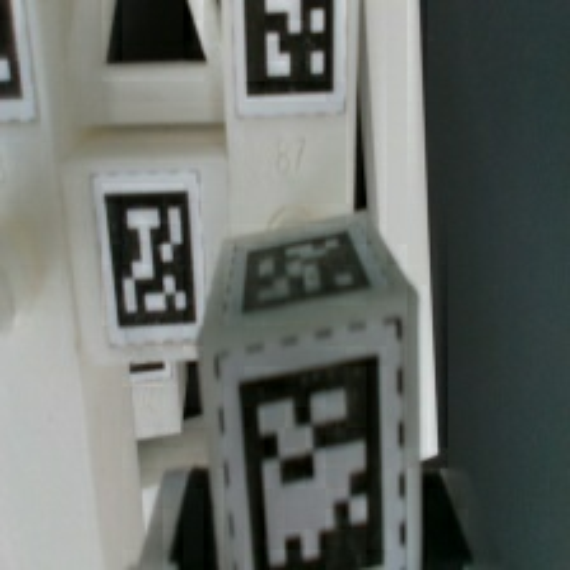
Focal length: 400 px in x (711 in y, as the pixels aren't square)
**Question:** Printed on a clear overhead transparency and flipped over, which side of the small tagged block at (16,92) would the square tag at (148,227) show up on, right or left?
**Answer:** left

**Question:** Could the gripper sweep through the whole right half of the photo and hit the square tag at (148,227)?
**Answer:** no

**Question:** Suppose the small tagged block at (16,92) gets bumped rightward in the photo. Does that move it toward the centre?
**Answer:** yes

